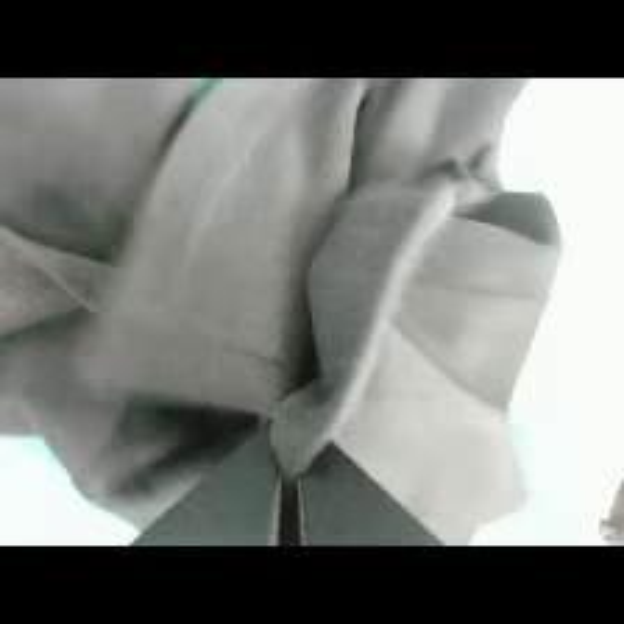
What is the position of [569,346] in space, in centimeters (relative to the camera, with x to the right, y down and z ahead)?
(12.0, 1.0, 28.9)

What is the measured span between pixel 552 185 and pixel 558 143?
16 mm

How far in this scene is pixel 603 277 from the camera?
295mm

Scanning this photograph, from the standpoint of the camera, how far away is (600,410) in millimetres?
312

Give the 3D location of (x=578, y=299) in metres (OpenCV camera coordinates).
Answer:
(0.123, -0.010, 0.286)

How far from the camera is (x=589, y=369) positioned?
0.986 feet

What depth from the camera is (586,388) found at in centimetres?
30.2

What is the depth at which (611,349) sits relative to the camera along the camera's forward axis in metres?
0.31

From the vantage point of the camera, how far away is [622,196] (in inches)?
11.59

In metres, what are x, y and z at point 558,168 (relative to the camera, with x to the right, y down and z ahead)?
(0.105, -0.061, 0.263)

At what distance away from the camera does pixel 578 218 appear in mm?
277

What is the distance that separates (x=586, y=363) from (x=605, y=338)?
0.02 meters

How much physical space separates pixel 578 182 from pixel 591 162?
1.2 centimetres

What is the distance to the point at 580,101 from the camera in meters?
0.27

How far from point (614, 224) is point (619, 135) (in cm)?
3.8

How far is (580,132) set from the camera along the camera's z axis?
0.27m
